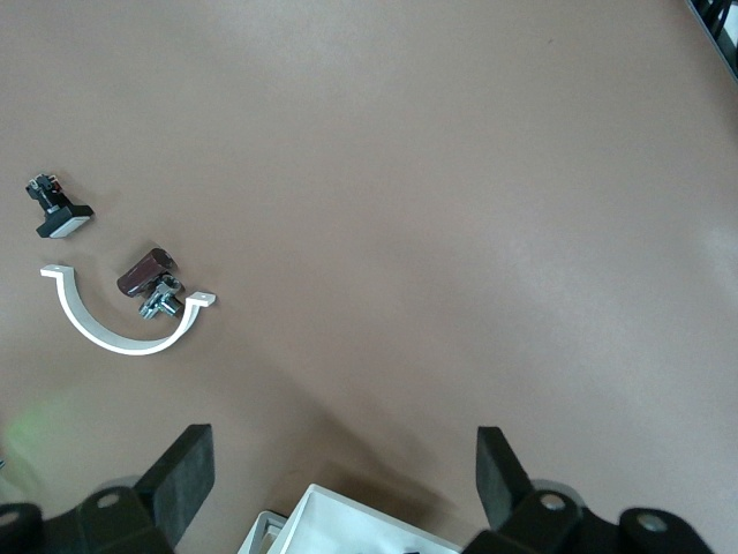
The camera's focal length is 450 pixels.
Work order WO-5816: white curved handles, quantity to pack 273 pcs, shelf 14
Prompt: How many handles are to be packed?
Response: The work order calls for 273 pcs to be packed.

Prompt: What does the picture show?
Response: A gripper's view of a mostly bare beige-gray surface with a few small mechanical-looking parts on the left and part of a white container at the bottom.

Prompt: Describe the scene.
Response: A plain beige-gray surface is seen from above, with a few small parts on its left side: a white arc-shaped piece, a dark reddish-brown and metal part beside it, and a small black part with a light face. Black gripper jaws reach in from the bottom corners, with part of a white container between them. A dark object with what look like cables shows in the top right corner.

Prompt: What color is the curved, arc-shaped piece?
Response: White.

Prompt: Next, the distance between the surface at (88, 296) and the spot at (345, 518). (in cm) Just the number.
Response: 40.7

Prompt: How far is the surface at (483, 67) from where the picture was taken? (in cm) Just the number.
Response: 45.2

